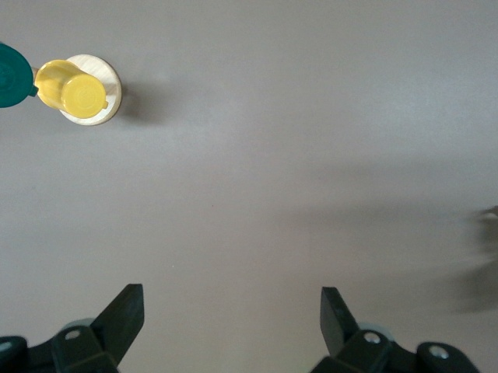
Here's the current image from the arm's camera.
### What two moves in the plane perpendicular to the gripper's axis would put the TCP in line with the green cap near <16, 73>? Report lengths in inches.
left: 9.5 in and up: 6.8 in

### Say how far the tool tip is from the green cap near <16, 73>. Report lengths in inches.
13.4 in

